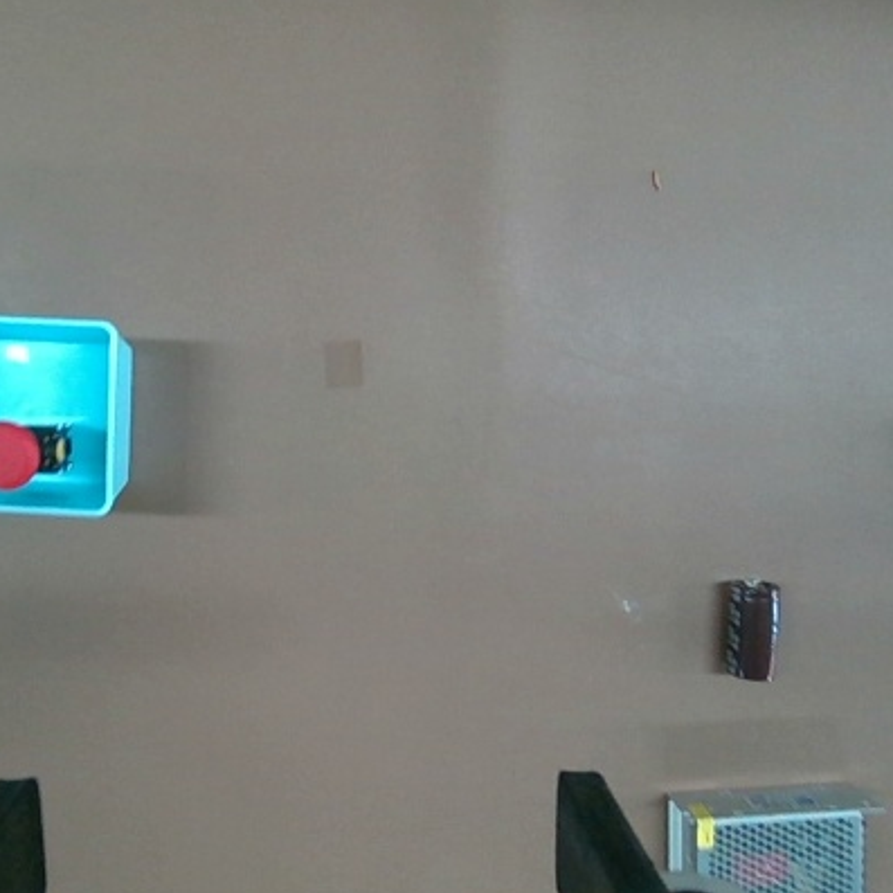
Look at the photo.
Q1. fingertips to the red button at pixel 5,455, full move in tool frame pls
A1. Left by 0.183 m / up by 0.041 m / forward by 0.312 m.

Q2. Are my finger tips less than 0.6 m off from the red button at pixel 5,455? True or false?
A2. True.

